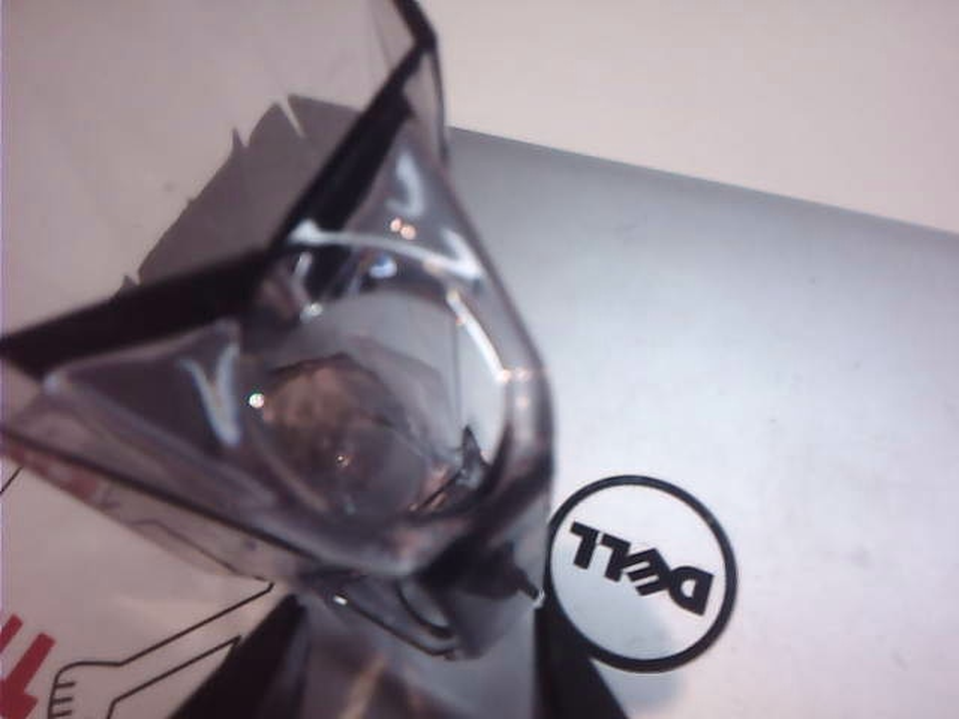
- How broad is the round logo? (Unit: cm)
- Close to 3.9 cm.
